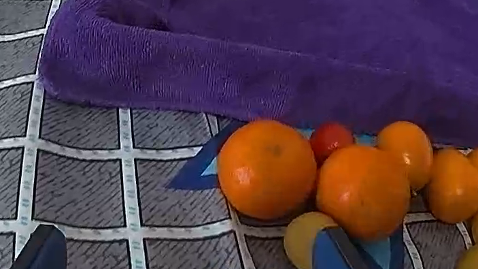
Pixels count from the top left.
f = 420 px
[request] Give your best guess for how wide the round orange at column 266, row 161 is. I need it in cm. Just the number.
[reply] 3.9
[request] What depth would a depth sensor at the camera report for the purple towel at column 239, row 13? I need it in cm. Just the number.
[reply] 26.3
